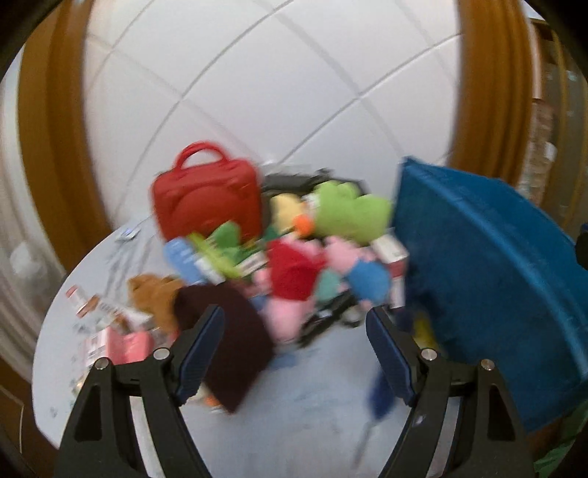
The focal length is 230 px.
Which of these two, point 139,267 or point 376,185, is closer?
point 139,267

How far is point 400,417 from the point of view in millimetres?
273

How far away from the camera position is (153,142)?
622 mm

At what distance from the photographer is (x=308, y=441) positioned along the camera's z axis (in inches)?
10.05

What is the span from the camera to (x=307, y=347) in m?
0.40

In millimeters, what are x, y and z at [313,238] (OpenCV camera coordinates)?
(47, -23, 505)

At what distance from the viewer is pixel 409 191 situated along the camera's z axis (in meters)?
0.43

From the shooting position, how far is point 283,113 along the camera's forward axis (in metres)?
0.63

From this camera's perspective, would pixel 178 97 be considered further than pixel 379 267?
Yes

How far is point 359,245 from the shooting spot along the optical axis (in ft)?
1.68

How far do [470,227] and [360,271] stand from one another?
0.24 m

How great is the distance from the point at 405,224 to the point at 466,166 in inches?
21.96

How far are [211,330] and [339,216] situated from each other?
1.355 feet

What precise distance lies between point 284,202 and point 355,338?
326 millimetres

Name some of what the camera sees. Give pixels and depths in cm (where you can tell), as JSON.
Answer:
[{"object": "blue bin", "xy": [489, 279]}, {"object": "pale table", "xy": [305, 412], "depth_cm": 29.8}]

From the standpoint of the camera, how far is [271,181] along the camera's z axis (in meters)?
0.59

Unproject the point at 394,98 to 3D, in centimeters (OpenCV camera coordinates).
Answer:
(35.9, -52.7, 60.9)

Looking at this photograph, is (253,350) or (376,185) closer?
(253,350)
